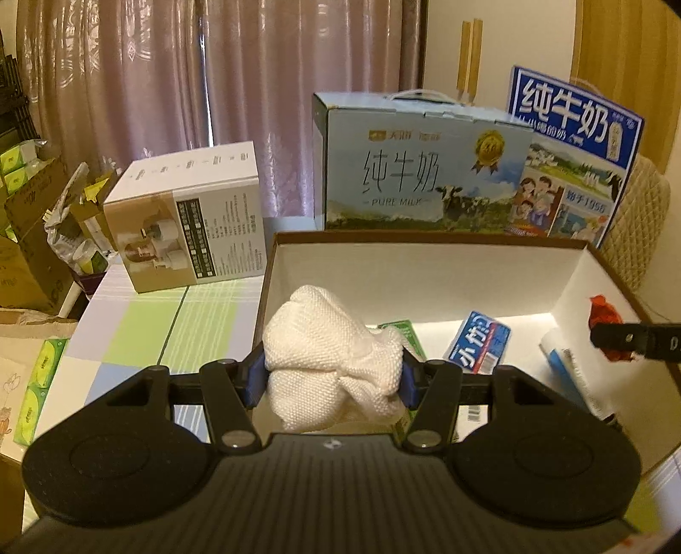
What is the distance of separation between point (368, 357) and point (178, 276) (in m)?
0.309

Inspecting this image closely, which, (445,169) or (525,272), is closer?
(525,272)

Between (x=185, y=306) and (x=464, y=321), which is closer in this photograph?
(x=464, y=321)

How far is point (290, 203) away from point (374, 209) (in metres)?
1.085

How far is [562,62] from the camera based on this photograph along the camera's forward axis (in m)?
0.371

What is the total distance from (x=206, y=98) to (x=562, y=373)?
1323 millimetres

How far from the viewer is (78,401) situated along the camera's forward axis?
23.0 centimetres

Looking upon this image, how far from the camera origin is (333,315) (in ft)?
0.448

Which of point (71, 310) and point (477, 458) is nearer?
point (477, 458)

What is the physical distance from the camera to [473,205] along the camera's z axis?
38.4 cm

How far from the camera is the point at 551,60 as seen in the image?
0.396m

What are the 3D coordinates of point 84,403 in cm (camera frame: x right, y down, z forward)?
(-25.5, 13.6, 23.1)

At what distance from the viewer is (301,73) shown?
1073 mm

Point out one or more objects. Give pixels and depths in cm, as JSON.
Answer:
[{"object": "open white box", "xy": [272, 281], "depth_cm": 23.1}, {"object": "white cloth", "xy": [332, 362], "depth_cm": 12.5}]

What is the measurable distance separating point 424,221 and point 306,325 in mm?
297

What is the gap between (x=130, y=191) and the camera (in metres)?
0.292

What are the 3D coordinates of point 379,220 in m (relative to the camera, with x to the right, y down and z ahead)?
(0.055, -0.059, 0.374)

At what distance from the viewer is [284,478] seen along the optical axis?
0.049 metres
